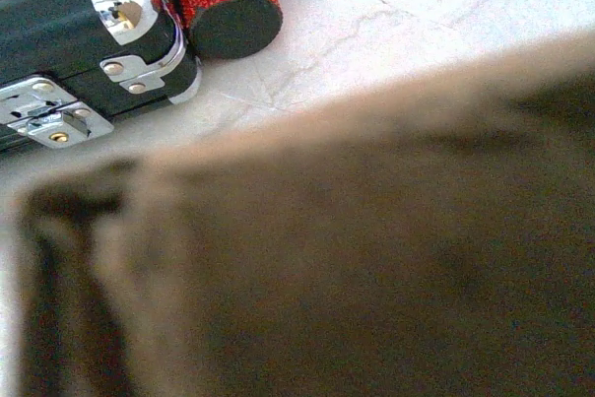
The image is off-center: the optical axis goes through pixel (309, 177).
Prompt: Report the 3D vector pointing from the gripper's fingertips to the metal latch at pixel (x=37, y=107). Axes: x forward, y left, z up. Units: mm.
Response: (35, 91, 58)

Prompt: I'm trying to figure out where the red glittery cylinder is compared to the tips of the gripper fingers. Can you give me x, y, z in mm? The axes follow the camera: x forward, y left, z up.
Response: (45, 30, 98)

